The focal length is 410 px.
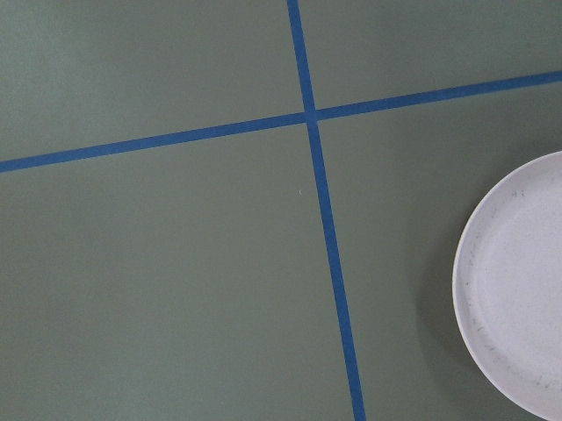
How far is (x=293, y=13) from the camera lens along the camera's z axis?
373mm

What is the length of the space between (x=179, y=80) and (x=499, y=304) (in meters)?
0.349

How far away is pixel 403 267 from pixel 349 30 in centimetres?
22.0

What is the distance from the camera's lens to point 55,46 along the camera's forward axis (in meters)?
0.379

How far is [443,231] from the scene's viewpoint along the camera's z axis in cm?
36.5

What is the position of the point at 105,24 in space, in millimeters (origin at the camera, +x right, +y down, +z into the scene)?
(-163, -176, 378)

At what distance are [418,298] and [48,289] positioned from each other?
1.100 ft

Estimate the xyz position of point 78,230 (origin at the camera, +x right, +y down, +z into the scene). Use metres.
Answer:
(-0.186, 0.016, 0.374)

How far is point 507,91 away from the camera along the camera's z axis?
0.366 meters

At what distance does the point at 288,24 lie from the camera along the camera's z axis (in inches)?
14.69

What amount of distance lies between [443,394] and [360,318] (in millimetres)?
99

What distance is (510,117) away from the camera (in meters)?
0.366

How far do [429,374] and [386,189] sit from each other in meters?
0.169

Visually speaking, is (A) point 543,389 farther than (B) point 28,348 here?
No

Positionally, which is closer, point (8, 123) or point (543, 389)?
point (543, 389)

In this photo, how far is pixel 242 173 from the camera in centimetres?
37.1

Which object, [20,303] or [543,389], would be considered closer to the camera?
[543,389]

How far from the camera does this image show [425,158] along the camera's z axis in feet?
1.203

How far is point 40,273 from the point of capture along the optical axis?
37.4 cm

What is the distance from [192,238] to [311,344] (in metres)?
0.143

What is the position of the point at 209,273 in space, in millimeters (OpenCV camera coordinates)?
(-65, 55, 369)
